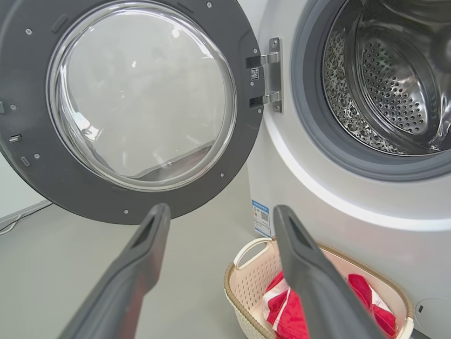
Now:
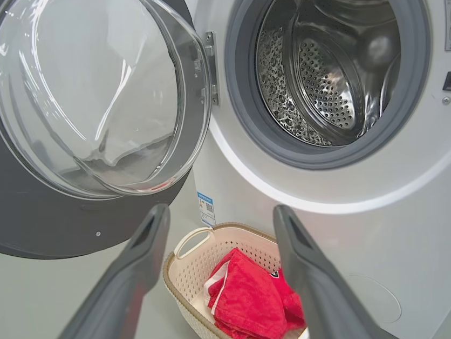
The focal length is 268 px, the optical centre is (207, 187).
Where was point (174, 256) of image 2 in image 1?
[234, 266]
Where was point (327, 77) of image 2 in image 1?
[395, 78]
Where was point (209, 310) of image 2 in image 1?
[269, 324]
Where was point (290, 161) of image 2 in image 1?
[361, 171]
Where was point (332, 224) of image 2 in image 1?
[410, 242]
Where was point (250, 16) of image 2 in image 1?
[322, 19]
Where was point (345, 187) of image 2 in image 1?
[428, 202]
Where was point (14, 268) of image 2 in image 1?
[77, 268]
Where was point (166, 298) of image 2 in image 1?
[221, 308]
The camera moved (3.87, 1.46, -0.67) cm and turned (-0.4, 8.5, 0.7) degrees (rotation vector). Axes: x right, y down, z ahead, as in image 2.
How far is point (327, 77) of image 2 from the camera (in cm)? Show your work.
Match in image 1: (395, 78)
Lens distortion: too large to triangulate
Depth ~ 61.7 cm
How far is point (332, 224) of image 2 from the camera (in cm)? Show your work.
Match in image 1: (410, 242)
Lens distortion: too large to triangulate
Depth ~ 44.4 cm
